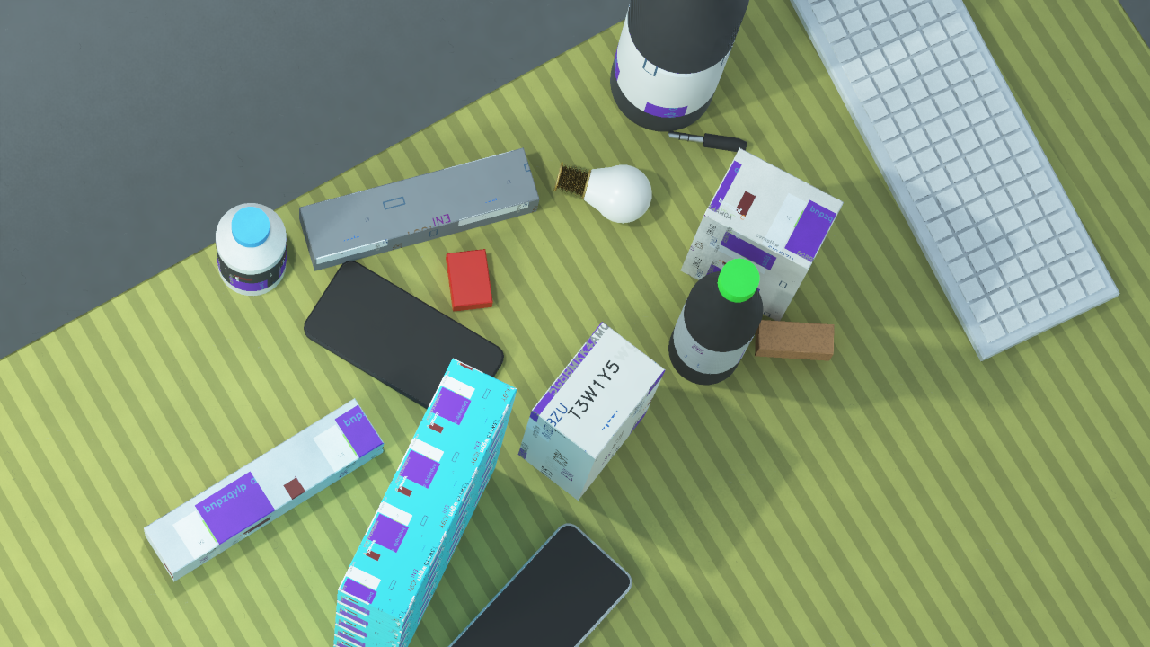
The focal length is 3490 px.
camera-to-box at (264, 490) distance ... 2.76 metres
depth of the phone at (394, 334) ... 2.83 metres
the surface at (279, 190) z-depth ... 3.58 metres
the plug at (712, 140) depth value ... 2.89 metres
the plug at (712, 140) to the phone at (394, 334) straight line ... 0.31 metres
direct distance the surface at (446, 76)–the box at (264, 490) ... 0.96 metres
